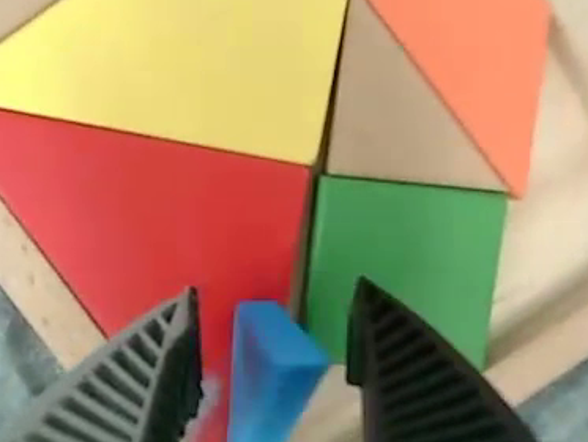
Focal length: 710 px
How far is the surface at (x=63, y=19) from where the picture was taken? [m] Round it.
~0.13m.
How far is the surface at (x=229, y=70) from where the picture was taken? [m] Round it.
~0.13m.
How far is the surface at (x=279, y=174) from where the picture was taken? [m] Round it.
~0.13m.
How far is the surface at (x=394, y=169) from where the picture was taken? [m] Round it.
~0.13m.
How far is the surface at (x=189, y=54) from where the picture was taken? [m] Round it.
~0.13m.
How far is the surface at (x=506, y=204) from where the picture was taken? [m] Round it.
~0.14m.
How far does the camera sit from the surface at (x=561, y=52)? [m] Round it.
~0.14m.
